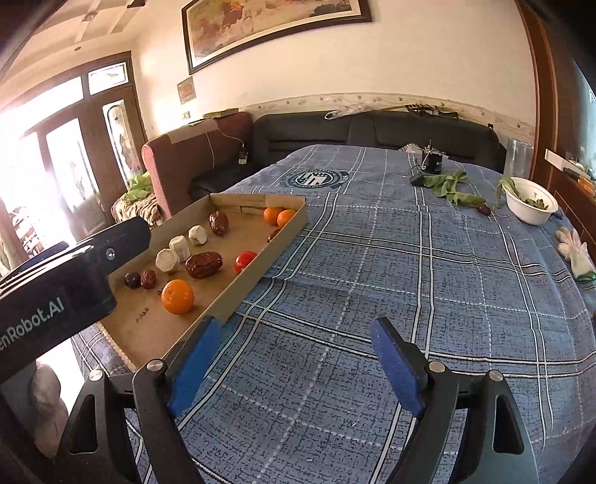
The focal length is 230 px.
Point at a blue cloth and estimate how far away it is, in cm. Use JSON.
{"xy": [294, 400], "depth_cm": 15.0}
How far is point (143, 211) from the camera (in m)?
1.681
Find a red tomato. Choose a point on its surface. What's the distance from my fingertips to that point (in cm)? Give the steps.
Where the fingertips would meet: pixel (296, 320), depth ~ 12.9 cm
Red tomato: pixel (243, 256), depth ~ 24.7 cm
Ahead = object depth - fingertip depth = 24.7 - 12.9 = 11.8 cm
Right of the fingertips ~ -5.7 cm
Down from the fingertips ~ -3.7 cm
Distance = sqrt(ahead**2 + right**2 + down**2) = sqrt(11.8**2 + (-5.7)**2 + (-3.7)**2) = 13.6 cm
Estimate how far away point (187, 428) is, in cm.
12.8
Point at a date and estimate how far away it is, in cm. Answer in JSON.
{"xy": [203, 264], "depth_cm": 24.9}
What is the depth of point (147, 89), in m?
2.067
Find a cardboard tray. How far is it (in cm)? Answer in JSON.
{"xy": [139, 328], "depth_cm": 20.1}
